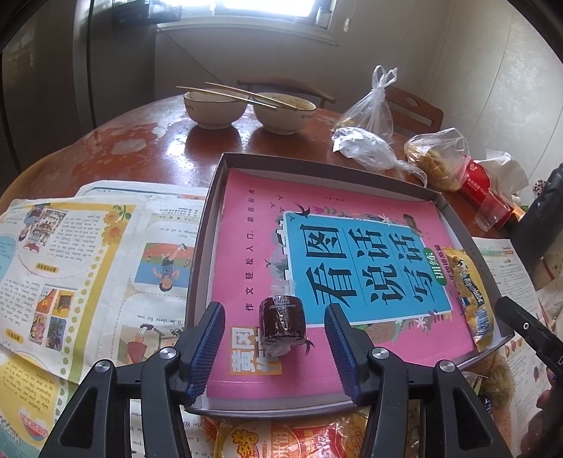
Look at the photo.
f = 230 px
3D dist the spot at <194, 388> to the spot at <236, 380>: 0.061 meters
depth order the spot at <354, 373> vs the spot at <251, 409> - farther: the spot at <251, 409>
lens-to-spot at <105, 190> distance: 0.215 meters
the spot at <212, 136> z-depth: 0.348 meters
